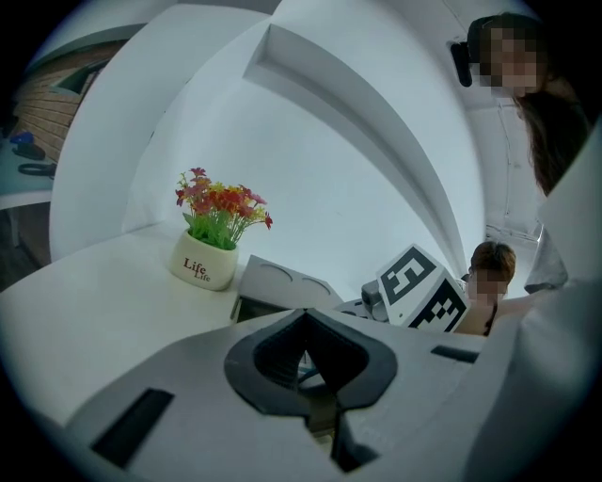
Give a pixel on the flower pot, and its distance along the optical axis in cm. [205, 266], 20.7cm
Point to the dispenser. I can't tell, because I don't see any dispenser.
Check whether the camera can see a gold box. no
